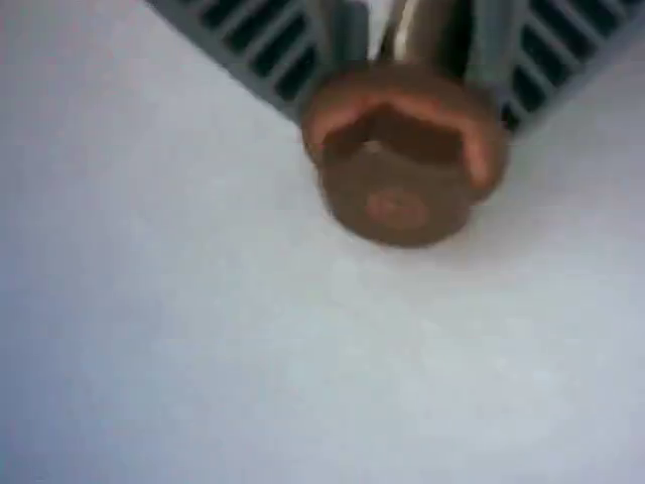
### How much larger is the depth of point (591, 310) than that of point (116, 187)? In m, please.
0.025

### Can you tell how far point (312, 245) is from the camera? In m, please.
0.139

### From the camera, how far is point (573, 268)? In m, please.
0.145

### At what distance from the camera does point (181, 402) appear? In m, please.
0.169

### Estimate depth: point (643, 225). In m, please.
0.138

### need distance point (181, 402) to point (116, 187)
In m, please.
0.085

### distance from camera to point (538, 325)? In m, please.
0.155

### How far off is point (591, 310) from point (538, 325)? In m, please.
0.017

